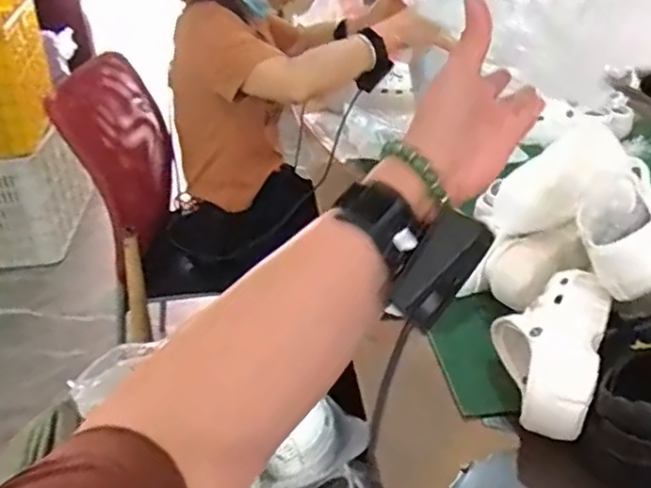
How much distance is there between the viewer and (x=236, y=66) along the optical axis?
44.68 inches

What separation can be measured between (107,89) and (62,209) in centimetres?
96.8

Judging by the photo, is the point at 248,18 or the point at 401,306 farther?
the point at 248,18

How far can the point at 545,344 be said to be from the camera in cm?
69.3

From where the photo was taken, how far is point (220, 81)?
115.2 centimetres

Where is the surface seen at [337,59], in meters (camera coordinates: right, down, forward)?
(0.020, -0.290, 0.996)

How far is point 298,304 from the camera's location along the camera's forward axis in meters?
0.360

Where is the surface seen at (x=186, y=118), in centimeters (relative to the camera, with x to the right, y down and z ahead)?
(-26.1, -23.6, 120.4)

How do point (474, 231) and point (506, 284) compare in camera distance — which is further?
point (506, 284)

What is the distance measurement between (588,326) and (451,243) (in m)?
0.425

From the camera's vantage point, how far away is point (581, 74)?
128.7 centimetres

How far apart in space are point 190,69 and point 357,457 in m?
0.723

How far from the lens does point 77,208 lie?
7.248 ft

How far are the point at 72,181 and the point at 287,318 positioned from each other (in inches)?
80.24

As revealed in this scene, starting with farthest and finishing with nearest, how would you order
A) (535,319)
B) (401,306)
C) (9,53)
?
(9,53), (535,319), (401,306)

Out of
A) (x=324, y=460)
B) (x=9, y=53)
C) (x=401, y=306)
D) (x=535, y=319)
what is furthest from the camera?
(x=9, y=53)

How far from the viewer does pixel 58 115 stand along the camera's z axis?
4.096ft

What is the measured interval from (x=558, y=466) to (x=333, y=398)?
300 mm

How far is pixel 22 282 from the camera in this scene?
2.029 m

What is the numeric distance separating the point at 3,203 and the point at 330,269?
186.1cm

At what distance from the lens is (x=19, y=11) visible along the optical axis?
2056mm

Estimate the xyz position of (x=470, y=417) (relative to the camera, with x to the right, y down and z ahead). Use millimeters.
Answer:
(168, 201, 722)

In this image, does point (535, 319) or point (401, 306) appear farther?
point (535, 319)
